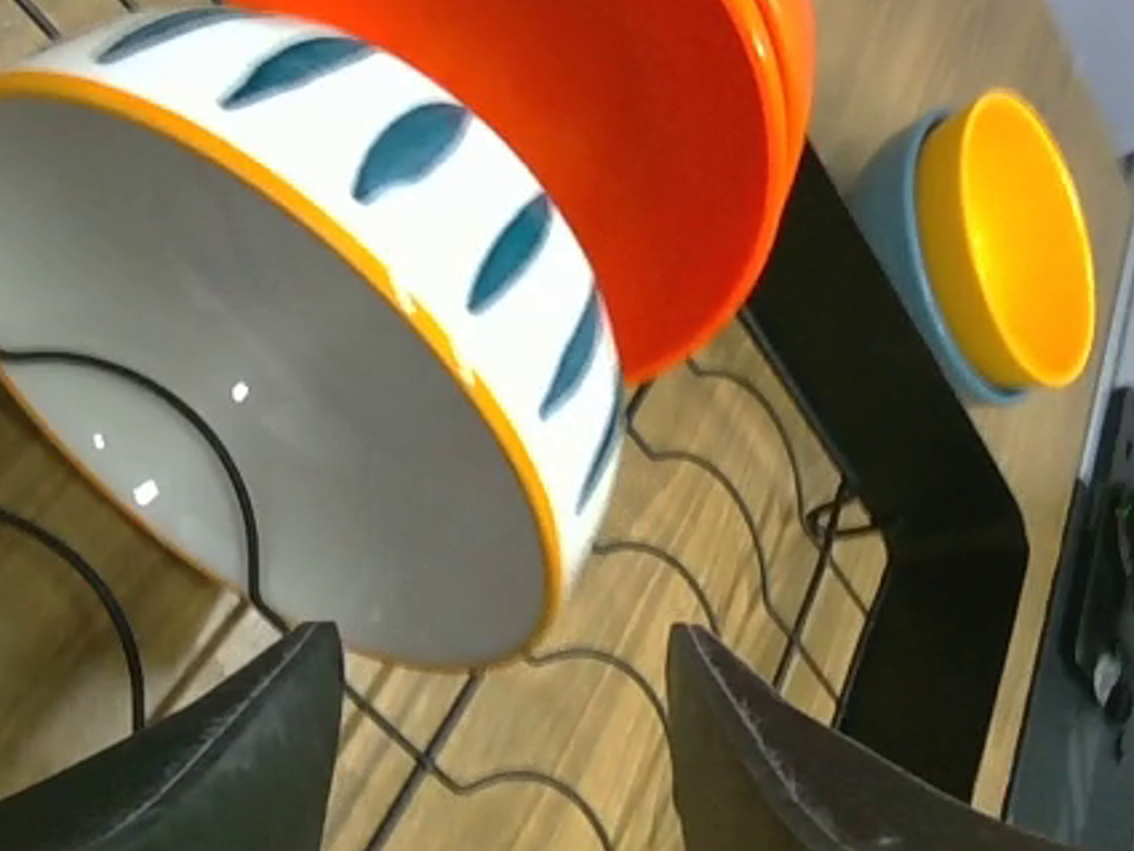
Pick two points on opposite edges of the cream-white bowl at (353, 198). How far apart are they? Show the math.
Real size ≈ 8.9 cm
Edge pixels: (47, 52), (582, 558)
Size in pixels = √((582 − 47)² + (558 − 52)²) = 736 px
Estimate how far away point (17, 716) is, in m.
0.191
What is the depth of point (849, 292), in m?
0.300
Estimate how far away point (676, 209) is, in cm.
19.7
